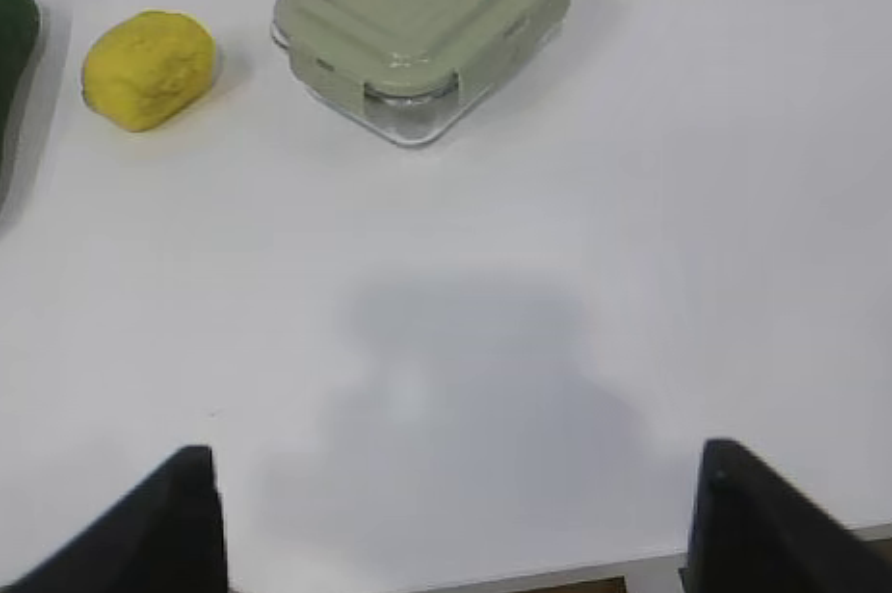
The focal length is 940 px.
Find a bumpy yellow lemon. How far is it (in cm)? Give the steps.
Pixel: (147, 66)
Opposite edges: (93, 107), (202, 29)
Size in pixels = √((202 − 93)² + (107 − 29)²) = 134 px
True size ≈ 6.6 cm
Depth = focal length × true size ÷ size in pixels = 940 × 6.6 ÷ 134 = 46.3 cm
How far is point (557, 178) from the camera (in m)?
0.45
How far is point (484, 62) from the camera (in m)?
0.43
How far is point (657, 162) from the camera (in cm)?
45.9
